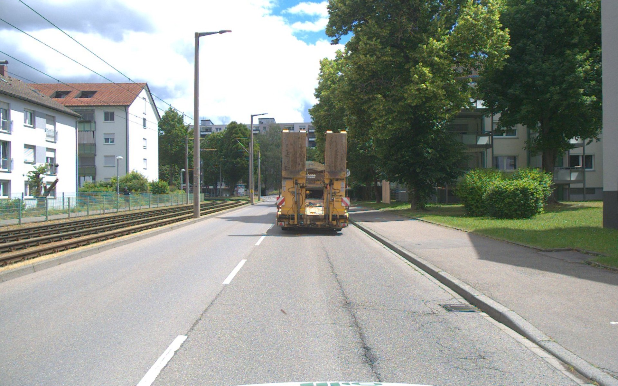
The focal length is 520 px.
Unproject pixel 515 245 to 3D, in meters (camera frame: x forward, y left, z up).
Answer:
(12.75, -4.93, -1.31)

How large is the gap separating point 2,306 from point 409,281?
609 cm

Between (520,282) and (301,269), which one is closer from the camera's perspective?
(520,282)

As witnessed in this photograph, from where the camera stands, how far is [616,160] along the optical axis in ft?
56.8

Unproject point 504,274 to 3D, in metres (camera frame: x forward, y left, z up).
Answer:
(8.87, -3.25, -1.37)

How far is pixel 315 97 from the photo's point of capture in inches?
2135

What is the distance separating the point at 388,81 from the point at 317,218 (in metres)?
14.1

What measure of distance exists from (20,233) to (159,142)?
60.6 metres

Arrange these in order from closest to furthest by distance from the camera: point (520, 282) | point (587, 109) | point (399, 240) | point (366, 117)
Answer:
point (520, 282) < point (399, 240) < point (587, 109) < point (366, 117)

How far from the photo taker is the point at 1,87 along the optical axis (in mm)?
39175

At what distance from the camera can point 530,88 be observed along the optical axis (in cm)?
2997

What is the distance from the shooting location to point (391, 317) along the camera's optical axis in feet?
21.0

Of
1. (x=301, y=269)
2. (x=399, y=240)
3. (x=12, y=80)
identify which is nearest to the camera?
(x=301, y=269)

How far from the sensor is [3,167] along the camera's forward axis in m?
38.2

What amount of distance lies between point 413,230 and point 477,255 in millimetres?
7038

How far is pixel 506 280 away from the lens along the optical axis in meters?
8.35

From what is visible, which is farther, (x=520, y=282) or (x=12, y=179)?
(x=12, y=179)

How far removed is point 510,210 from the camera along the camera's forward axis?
22.3 metres

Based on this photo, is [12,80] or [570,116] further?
[12,80]

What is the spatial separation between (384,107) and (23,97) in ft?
95.1

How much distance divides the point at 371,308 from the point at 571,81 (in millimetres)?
25510

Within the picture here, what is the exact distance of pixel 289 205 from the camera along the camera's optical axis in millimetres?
17753

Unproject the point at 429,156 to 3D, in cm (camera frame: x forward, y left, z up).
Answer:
(2855, -636, 175)
